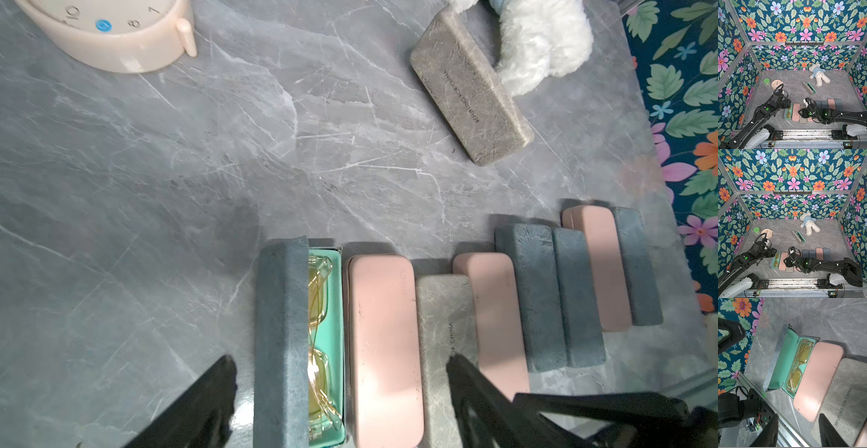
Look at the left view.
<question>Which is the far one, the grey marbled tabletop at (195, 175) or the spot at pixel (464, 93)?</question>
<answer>spot at pixel (464, 93)</answer>
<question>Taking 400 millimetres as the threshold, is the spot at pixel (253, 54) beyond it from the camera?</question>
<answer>no</answer>
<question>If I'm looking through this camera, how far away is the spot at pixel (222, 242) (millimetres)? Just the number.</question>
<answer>230</answer>
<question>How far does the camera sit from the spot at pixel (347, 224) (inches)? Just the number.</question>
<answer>10.6</answer>
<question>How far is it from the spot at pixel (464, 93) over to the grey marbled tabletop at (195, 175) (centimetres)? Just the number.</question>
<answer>29.0</answer>
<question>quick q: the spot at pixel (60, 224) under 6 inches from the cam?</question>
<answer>no</answer>
